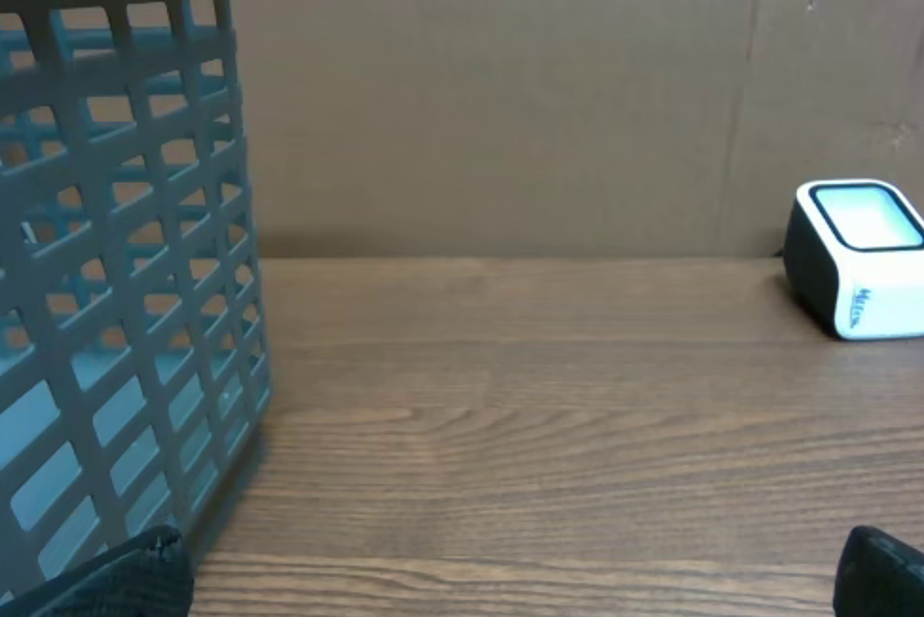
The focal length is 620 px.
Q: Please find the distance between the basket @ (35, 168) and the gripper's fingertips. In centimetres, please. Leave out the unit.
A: 16.2
